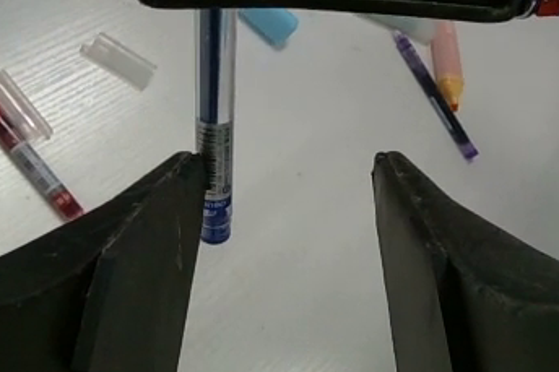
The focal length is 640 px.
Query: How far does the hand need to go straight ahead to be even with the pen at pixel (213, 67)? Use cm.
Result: 0.9
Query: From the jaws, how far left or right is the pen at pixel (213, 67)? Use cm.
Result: left by 1.5
